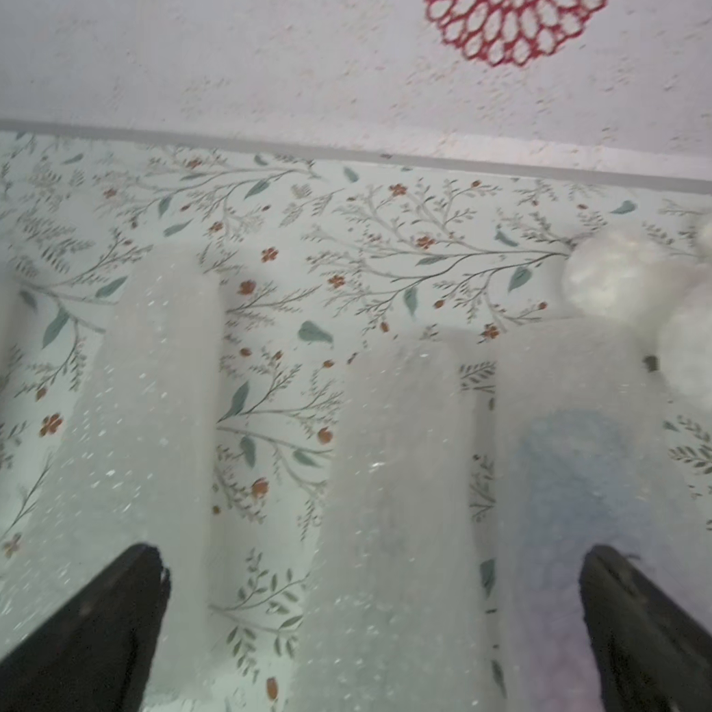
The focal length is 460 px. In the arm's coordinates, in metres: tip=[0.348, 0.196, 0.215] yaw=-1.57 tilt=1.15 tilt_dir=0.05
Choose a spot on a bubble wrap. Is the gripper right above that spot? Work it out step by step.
Bubble wrap: at (393, 670)
Going straight down, the gripper lands at: (404, 645)
Gap right in the image ≈ -0.005 m
Gap up in the image ≈ -0.008 m
Image right, in the arm's axes = (cos(yaw), sin(yaw)) = (cos(-1.57), sin(-1.57)) = (0.001, -1.000)
Image up, in the arm's axes = (-sin(yaw), cos(yaw)) = (1.000, 0.001)
Move = gap right × image right + gap up × image up = -0.005 × (0.001, -1.000) + (-0.008) × (1.000, 0.001) = (-0.008, 0.005) m
New position = tip + move = (0.348, 0.196) + (-0.008, 0.005) = (0.340, 0.201) m
Length of the move = √((-0.008)² + 0.005²) = 0.009 m
Lined up (within 0.02 m)? 0.009 < 0.02, so yes
